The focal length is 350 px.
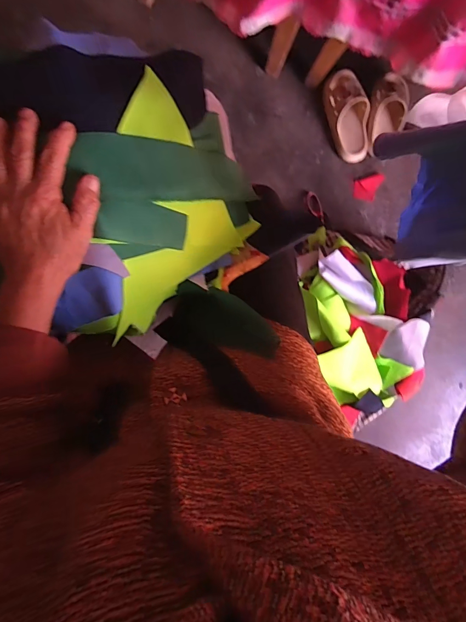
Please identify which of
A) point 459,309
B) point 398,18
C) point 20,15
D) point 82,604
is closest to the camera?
point 82,604

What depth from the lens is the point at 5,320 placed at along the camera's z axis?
31.0cm

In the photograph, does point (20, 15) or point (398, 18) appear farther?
point (20, 15)

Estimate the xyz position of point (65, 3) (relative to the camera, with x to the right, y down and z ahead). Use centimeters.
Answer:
(-37.5, -68.9, 79.0)

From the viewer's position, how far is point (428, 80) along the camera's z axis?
589 mm

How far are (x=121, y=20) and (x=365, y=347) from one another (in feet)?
3.08

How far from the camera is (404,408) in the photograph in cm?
91.6

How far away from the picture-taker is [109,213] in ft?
1.14

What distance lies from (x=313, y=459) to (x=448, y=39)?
63.1cm

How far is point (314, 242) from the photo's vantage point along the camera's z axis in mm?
821

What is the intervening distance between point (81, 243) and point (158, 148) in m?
0.13

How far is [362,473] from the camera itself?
0.26m

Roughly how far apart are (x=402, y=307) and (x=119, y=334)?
630 millimetres

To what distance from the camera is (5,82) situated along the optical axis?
1.820ft

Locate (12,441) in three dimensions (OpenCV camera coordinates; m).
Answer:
(-0.183, 0.108, 0.292)

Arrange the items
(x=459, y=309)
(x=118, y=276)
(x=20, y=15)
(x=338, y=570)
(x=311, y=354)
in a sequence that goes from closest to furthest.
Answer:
(x=338, y=570), (x=118, y=276), (x=311, y=354), (x=20, y=15), (x=459, y=309)

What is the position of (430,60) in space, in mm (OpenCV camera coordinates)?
(313, -398, 561)

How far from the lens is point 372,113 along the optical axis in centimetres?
91.1

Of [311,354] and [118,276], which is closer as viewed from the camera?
[118,276]

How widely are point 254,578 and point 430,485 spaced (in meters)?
0.15

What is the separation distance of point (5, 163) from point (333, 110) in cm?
81.5

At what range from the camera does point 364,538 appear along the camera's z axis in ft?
0.73
